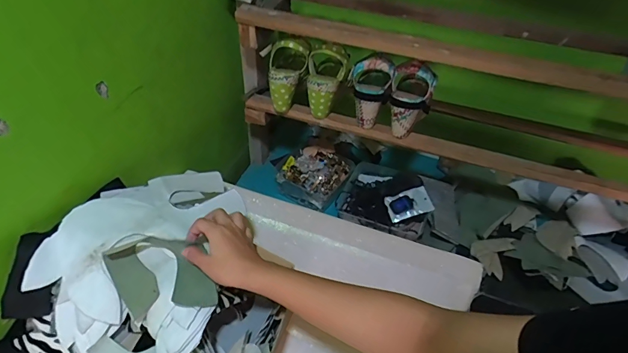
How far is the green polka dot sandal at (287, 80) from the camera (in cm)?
80.4
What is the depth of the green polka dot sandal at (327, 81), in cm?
78.7
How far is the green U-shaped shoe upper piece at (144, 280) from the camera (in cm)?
50.0
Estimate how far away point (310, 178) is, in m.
0.96
